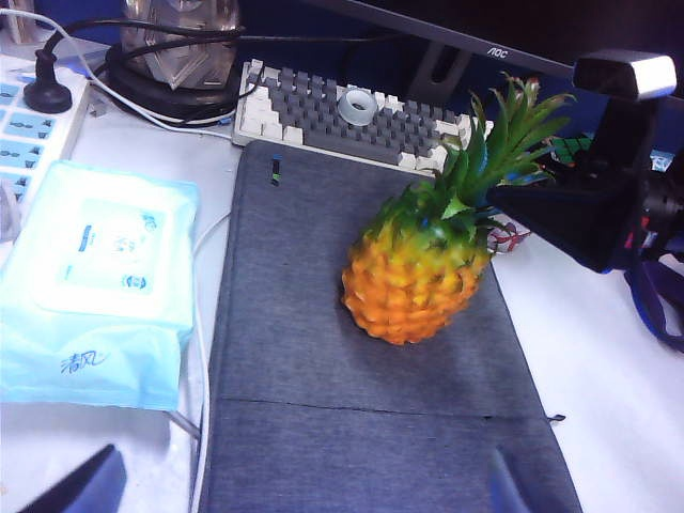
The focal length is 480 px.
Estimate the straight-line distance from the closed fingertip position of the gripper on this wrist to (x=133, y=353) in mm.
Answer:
242

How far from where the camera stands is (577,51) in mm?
562

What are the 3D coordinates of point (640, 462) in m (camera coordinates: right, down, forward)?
(0.260, 0.184, 0.437)

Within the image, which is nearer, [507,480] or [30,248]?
[507,480]

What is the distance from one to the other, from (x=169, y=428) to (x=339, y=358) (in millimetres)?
129

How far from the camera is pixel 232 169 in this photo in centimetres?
52.8

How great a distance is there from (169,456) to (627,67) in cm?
37.9

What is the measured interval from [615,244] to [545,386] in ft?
0.694

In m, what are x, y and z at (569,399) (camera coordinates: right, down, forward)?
(0.206, 0.134, 0.461)

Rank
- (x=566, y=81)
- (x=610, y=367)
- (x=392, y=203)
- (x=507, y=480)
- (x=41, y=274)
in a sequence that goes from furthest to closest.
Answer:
1. (x=566, y=81)
2. (x=610, y=367)
3. (x=392, y=203)
4. (x=41, y=274)
5. (x=507, y=480)

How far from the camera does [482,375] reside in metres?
0.414

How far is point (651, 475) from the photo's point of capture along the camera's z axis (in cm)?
43.1

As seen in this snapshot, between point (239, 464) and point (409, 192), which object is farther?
point (409, 192)

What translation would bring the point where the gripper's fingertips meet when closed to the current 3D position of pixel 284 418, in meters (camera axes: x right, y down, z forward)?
(-0.036, 0.071, 0.234)

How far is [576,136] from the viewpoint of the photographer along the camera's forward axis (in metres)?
0.807

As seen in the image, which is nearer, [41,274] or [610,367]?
[41,274]

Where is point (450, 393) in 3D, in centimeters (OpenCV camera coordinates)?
(8.0, 11.0, 39.1)

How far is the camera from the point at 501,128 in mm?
304

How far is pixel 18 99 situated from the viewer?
0.442 metres

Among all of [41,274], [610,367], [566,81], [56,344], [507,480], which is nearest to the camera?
[507,480]

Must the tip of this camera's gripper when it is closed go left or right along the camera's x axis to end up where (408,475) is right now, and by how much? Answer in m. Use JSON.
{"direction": "right", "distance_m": 0.048}

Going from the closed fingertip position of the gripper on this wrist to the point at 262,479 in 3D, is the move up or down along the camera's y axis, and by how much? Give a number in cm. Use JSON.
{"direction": "down", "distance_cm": 9.7}

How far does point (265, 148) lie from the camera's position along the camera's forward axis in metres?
0.533

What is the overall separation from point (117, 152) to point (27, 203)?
13.7 cm

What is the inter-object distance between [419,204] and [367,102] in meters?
0.305

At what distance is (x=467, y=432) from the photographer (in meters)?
0.371

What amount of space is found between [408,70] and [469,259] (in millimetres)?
412
